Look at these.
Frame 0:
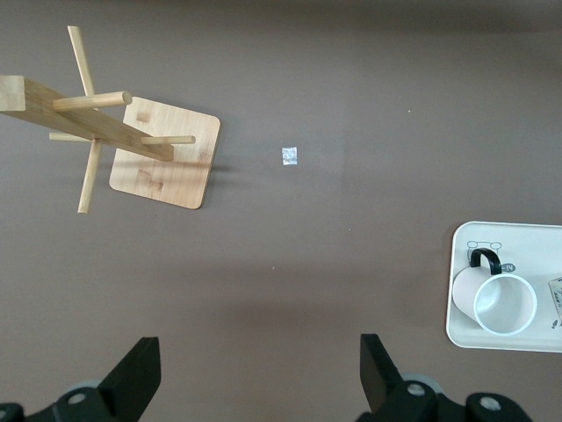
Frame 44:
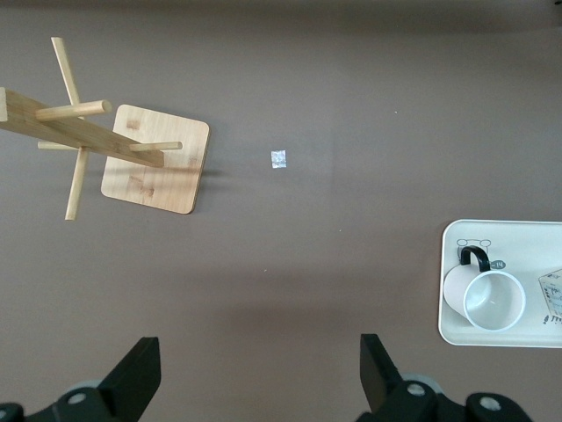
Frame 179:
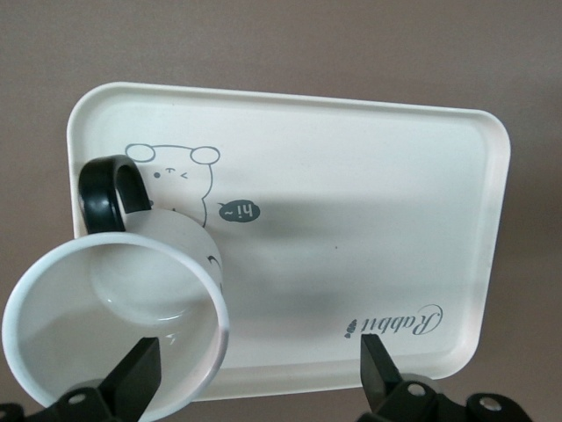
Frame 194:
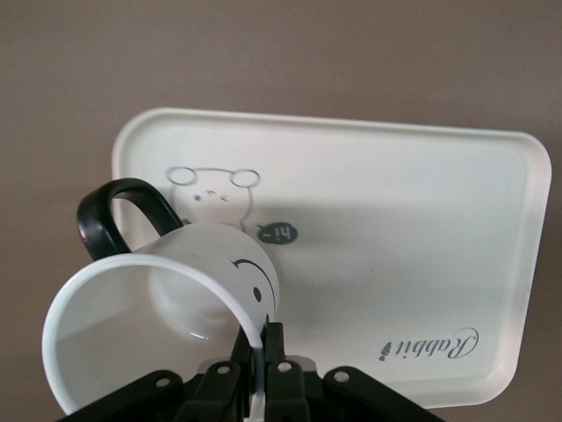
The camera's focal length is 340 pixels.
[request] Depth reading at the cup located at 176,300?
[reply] 204 millimeters
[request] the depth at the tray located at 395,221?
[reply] 251 millimeters
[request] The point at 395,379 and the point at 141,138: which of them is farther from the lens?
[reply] The point at 395,379
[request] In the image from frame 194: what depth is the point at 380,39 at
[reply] 226 millimeters
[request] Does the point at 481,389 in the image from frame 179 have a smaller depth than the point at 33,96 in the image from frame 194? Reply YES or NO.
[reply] NO
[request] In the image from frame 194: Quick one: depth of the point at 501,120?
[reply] 250 millimeters
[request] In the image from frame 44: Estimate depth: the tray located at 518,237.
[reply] 586 millimeters
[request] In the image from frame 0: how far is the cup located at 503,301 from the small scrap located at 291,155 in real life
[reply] 426 millimeters
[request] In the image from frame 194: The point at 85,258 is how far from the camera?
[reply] 223 millimeters
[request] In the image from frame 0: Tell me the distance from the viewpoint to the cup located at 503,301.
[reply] 554 millimeters
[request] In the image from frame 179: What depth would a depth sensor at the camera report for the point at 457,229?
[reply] 274 millimeters
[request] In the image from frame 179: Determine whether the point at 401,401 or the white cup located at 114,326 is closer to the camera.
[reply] The point at 401,401
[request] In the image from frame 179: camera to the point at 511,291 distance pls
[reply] 297 millimeters
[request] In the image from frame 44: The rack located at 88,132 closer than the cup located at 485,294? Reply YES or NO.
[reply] YES
